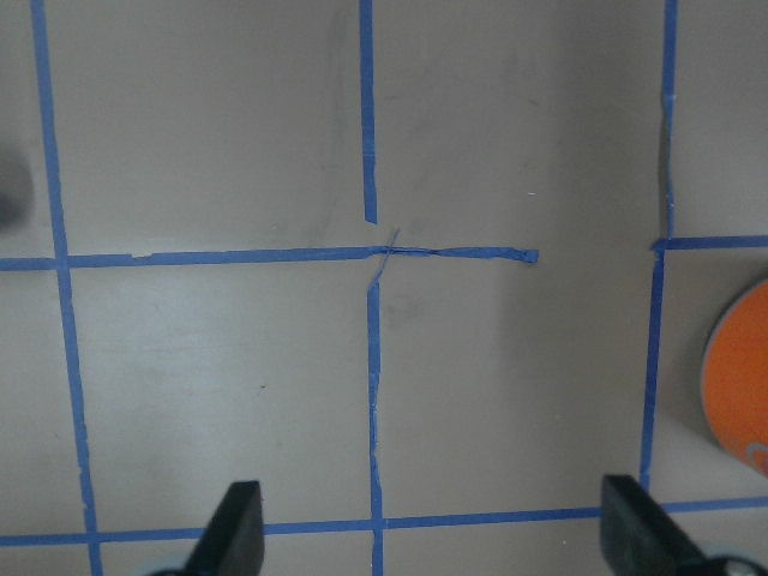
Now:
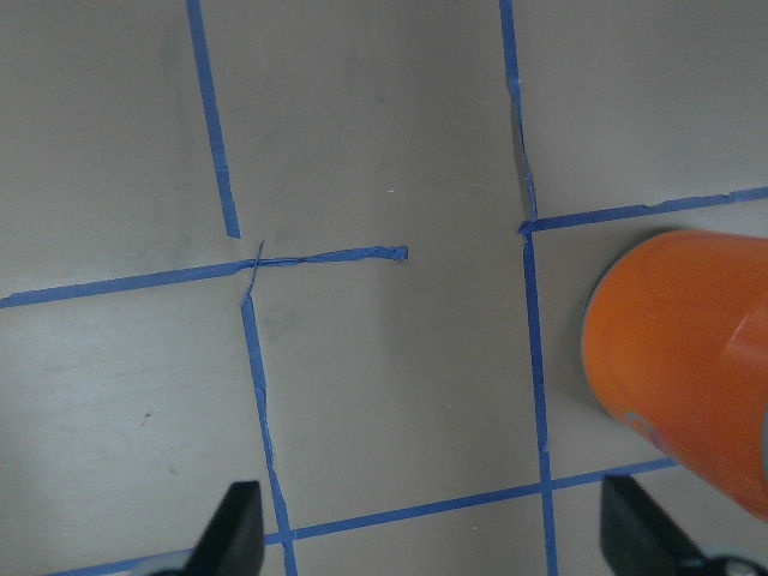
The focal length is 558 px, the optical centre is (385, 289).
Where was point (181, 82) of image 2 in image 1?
[342, 64]
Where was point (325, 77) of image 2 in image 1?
[482, 74]
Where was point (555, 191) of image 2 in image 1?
[694, 212]
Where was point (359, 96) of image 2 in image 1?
[512, 96]
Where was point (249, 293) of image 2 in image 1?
[377, 279]
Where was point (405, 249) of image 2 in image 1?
[535, 252]
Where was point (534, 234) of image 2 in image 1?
[667, 252]
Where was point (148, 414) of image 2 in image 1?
[263, 386]
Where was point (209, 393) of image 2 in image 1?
[325, 372]
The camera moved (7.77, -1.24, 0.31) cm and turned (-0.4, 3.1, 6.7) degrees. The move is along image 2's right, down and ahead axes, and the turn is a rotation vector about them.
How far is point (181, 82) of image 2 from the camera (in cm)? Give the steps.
Same point in image 1: (342, 64)
Lens distortion: small
With the camera's turn undone = (342, 64) rotated by (0.4, -3.1, -6.7) degrees = (285, 66)
Parallax in x = 285 - 181 = 104 px
Pixels from centre = 285 - 385 = -100 px
Depth = (focal length * move right - pixels from centre * move ahead) / parallax = (558 * 7.77 - (-100) * 0.31) / 104 = (4335.66 - (-31)) / 104 = 4366.66 / 104 = 42.0 cm
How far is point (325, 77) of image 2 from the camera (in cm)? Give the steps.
Same point in image 1: (482, 74)
Lens distortion: small
With the camera's turn undone = (482, 74) rotated by (0.4, -3.1, -6.7) degrees = (426, 63)
Parallax in x = 426 - 325 = 101 px
Pixels from centre = 426 - 385 = 41 px
Depth = (focal length * move right - pixels from centre * move ahead) / parallax = (558 * 7.77 - 41 * 0.31) / 101 = (4335.66 - 12.71) / 101 = 4322.95 / 101 = 42.8 cm
